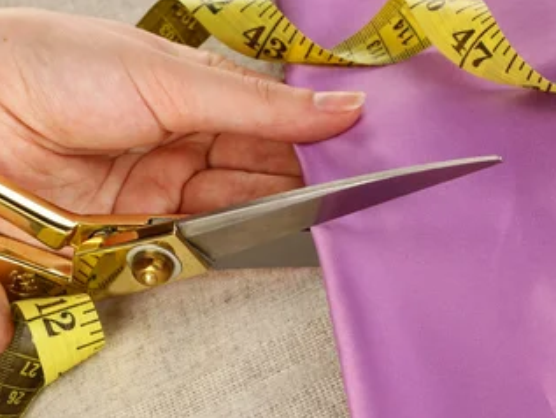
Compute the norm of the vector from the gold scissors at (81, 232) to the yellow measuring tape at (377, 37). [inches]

About 4.6 inches apart.

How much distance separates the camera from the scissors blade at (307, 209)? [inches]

Approximately 18.6 inches.

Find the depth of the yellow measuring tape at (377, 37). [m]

About 0.525 meters from the camera.

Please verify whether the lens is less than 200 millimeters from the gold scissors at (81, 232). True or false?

False

